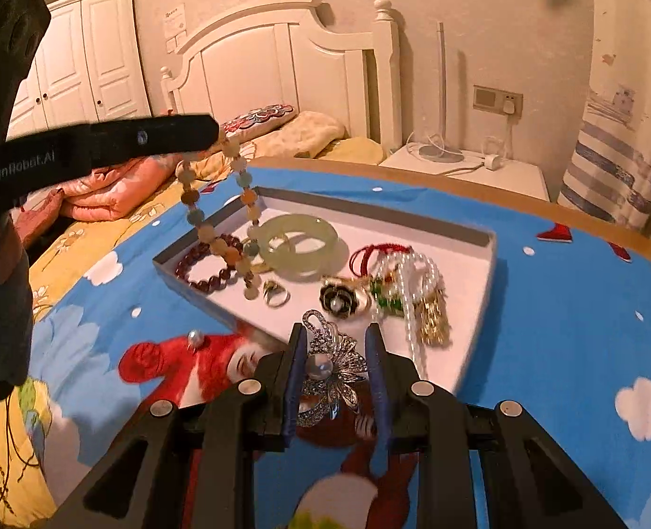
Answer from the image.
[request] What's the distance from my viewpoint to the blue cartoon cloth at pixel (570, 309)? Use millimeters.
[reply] 183 millimeters
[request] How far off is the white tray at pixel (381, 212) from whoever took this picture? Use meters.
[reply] 0.284 meters
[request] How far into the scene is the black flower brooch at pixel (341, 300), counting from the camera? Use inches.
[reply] 8.2 inches
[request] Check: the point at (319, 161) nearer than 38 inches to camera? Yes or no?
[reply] yes
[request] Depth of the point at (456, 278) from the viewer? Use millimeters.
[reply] 233 millimeters
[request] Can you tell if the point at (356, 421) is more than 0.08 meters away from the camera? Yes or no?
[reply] yes
